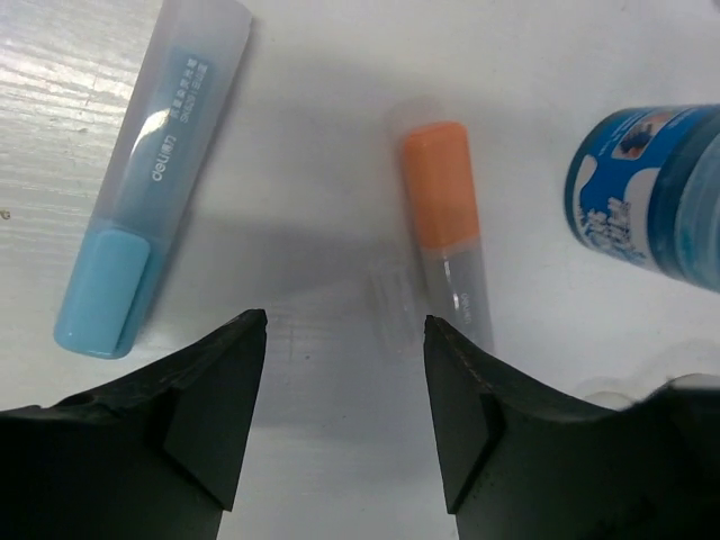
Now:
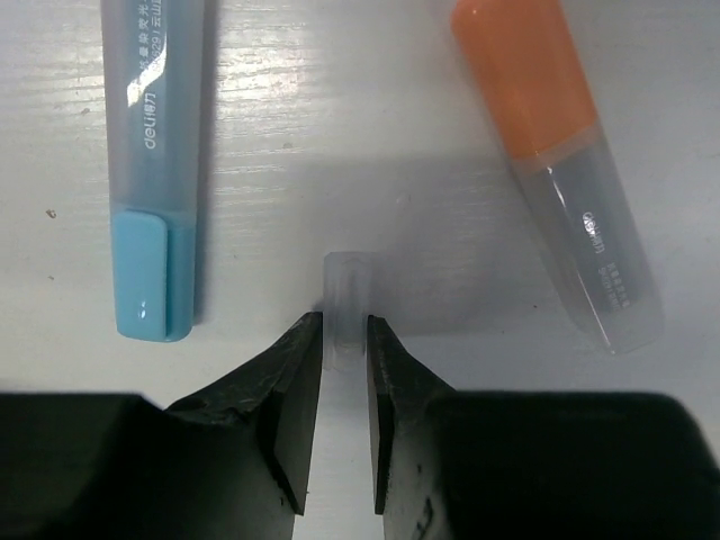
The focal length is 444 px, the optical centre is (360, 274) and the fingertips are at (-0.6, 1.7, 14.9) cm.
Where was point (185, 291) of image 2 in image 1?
[142, 311]
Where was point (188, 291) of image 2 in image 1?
[142, 312]
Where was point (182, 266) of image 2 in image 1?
[148, 287]
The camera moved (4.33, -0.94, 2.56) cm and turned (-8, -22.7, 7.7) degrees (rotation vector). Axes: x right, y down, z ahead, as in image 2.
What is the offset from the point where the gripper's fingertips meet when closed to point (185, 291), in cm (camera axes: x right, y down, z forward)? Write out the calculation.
Same point in image 1: (142, 311)
Lens distortion: small
With the camera's turn undone = (142, 311) rotated by (8, 22.7, -7.7) degrees = (336, 262)
Parallax in x = 336 - 185 = 151 px
Pixels from centre = 336 - 360 = -24 px
Depth = (focal length × move right - pixels from centre × move ahead) / parallax = (444 × 4.33 - (-24) × 2.56) / 151 = (1922.52 - (-61.44)) / 151 = 1983.96 / 151 = 13.1 cm
Right of the camera = (x - centre x) × depth / focal length = (185 - 360) × 13.1 / 444 = -5.2 cm
Down from the camera = (y - centre y) × depth / focal length = (291 - 274) × 13.1 / 444 = 0.5 cm
Offset = (right, down, depth) - fingertips = (-5.2, 0.5, 13.1) - (-0.6, 1.7, 14.9) = (-4.6, -1.2, -1.8) cm
Is that point where the fingertips would close? no
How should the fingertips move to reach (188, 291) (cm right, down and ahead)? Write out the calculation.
Same point in image 1: (142, 312)
Lens distortion: small
With the camera's turn undone = (142, 312) rotated by (8, 22.7, -7.7) degrees = (336, 263)
Parallax in x = 336 - 188 = 148 px
Pixels from centre = 336 - 360 = -24 px
Depth = (focal length × move right - pixels from centre × move ahead) / parallax = (444 × 4.33 - (-24) × 2.56) / 148 = (1922.52 - (-61.44)) / 148 = 1983.96 / 148 = 13.4 cm
Right of the camera = (x - centre x) × depth / focal length = (188 - 360) × 13.4 / 444 = -5.2 cm
Down from the camera = (y - centre y) × depth / focal length = (291 - 274) × 13.4 / 444 = 0.5 cm
Offset = (right, down, depth) - fingertips = (-5.2, 0.5, 13.4) - (-0.6, 1.7, 14.9) = (-4.6, -1.2, -1.5) cm
Is that point where the fingertips would close? no
